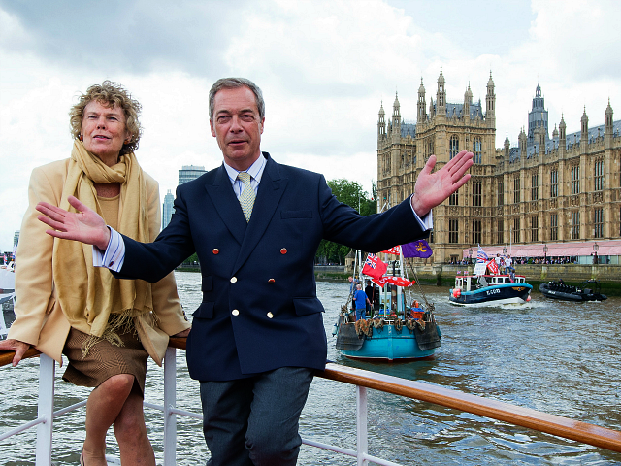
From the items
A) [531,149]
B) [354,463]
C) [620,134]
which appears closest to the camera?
[354,463]

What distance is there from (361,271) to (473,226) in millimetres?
40919

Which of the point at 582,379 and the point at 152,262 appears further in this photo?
the point at 582,379

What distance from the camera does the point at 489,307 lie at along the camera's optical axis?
2875 centimetres

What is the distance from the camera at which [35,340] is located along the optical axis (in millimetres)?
2125

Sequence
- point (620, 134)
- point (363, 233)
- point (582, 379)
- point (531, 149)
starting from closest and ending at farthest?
point (363, 233) → point (582, 379) → point (620, 134) → point (531, 149)

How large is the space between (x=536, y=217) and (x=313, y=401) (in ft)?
137

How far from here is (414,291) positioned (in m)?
41.7

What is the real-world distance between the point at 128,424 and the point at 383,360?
12.2m

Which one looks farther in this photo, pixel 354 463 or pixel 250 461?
pixel 354 463

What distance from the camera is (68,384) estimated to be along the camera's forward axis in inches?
456

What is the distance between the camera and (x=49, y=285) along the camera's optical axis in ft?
7.20

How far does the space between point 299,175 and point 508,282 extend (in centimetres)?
3106

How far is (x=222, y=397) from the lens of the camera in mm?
2010

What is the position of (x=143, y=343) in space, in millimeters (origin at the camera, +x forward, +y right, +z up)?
(2303, -680, -447)

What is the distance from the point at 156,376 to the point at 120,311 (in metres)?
10.4

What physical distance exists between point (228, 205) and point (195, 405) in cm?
835

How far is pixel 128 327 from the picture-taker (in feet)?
7.56

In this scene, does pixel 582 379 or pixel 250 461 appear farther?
pixel 582 379

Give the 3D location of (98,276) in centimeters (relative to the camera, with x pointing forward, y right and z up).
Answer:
(226, -85, -17)

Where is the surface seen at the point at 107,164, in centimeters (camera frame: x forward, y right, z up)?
(240, -86, 29)

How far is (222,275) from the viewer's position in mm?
2068

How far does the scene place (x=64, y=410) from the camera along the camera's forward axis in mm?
2436
